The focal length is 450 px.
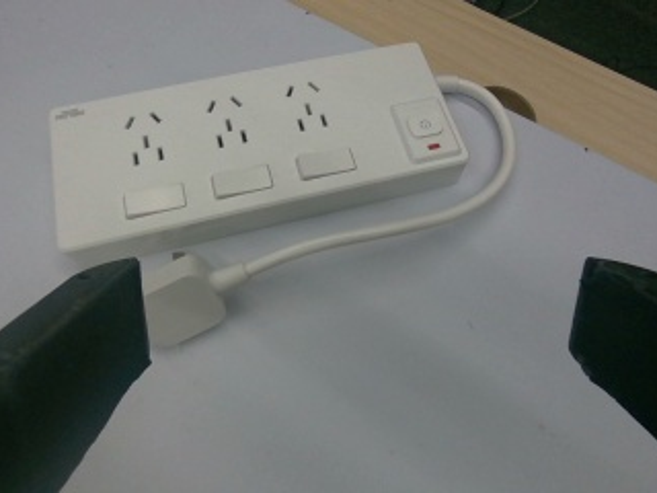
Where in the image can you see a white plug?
(185, 300)

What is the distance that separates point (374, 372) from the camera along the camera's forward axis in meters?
0.22

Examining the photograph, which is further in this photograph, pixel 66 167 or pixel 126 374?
pixel 66 167

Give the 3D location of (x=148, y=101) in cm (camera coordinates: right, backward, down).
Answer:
(-9.8, -24.0, -7.9)

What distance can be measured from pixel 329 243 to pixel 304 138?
0.209 feet

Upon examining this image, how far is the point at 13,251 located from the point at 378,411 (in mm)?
205

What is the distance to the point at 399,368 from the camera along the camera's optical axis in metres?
0.22

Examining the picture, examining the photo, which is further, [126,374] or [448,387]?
[448,387]

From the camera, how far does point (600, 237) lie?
9.91 inches

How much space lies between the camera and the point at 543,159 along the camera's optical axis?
26.8 centimetres

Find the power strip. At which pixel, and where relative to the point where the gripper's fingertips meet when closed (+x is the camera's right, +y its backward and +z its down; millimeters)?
(261, 144), offset (-41, -122, -60)

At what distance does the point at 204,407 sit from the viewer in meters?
0.21

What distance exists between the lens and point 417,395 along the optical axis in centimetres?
21.4

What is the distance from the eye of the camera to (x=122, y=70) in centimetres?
27.8

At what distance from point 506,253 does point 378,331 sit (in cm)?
8.3

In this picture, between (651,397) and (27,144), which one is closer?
(651,397)

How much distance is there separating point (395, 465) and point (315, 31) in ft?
0.87

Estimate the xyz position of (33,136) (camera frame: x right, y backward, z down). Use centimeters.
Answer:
(-17.3, -25.6, -6.5)

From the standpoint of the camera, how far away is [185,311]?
0.655ft
